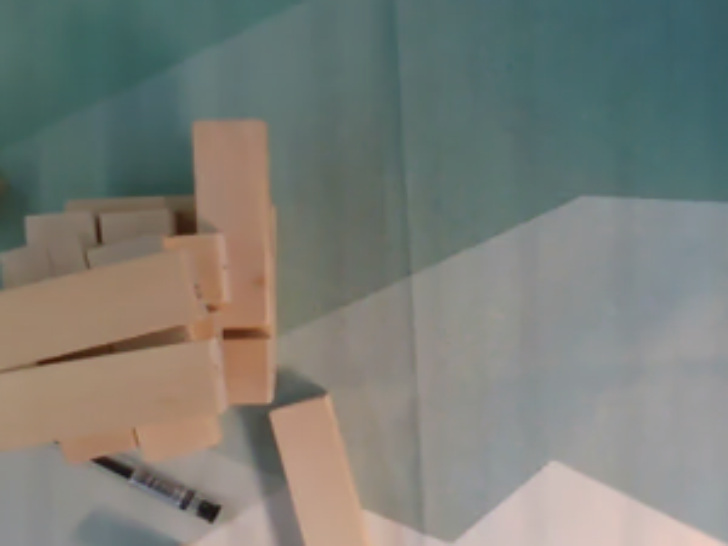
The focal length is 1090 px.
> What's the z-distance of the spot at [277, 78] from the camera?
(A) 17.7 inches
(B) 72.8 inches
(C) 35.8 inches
(A)
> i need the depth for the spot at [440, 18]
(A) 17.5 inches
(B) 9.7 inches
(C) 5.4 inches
(A)
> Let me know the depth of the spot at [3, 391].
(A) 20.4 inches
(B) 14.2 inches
(B)
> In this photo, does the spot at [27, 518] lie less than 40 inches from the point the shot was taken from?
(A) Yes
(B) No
(A)
